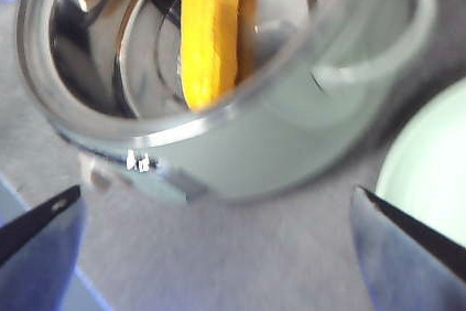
Prompt: How far am I from the yellow corn at pixel 210,25, measured at the fingertips, in cm? No need to be exact. Just the number.
Response: 21

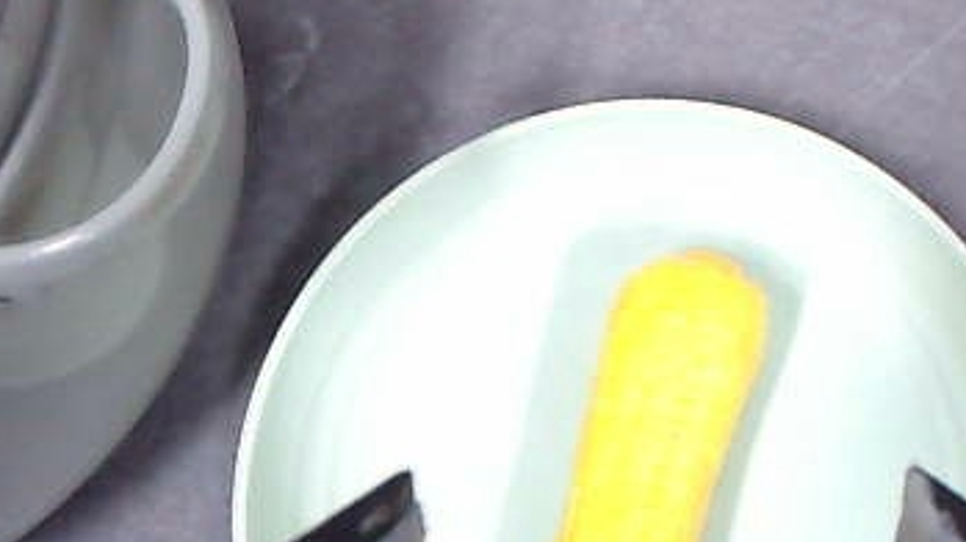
Prompt: How far am I from the corn at pixel 646,512, measured at the fingertips, in cm? No need to be exact. Just the number.
Response: 16

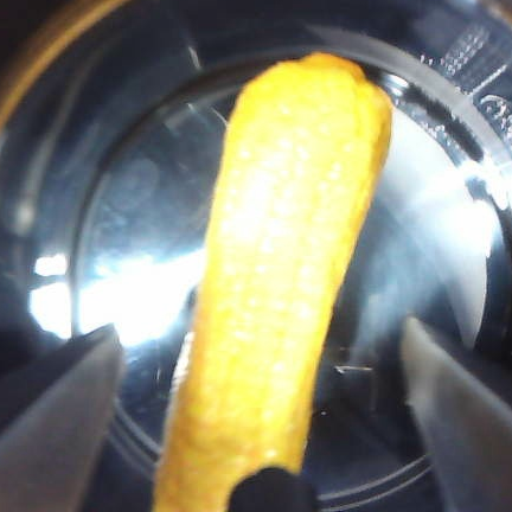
Prompt: How far am I from the corn at pixel 285,264, measured at the fingertips, in cm? No need to be exact. Just the number.
Response: 3

